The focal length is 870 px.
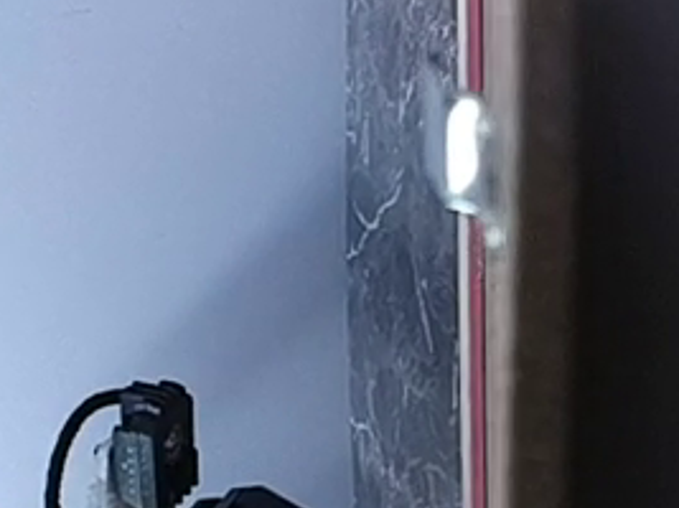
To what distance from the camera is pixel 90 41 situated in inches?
33.88

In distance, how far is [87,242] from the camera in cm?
86.1

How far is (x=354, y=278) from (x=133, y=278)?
23.2 cm

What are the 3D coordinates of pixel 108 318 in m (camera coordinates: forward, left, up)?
(0.864, 0.235, -0.061)

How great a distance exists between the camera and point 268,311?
34.52 inches

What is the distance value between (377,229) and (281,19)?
0.32 m

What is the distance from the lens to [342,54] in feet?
2.86

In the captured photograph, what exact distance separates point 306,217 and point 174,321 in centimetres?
16.8

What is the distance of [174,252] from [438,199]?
0.47 metres

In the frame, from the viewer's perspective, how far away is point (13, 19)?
0.85 m

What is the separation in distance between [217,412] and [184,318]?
101 millimetres

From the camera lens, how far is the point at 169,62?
2.846 feet

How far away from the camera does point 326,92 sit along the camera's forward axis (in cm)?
87.5

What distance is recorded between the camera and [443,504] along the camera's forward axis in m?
0.47

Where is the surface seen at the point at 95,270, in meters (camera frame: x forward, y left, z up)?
(0.862, 0.247, -0.013)

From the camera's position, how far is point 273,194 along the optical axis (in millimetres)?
873

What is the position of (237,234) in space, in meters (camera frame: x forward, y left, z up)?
(0.872, 0.102, 0.020)

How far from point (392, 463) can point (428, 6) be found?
0.33m
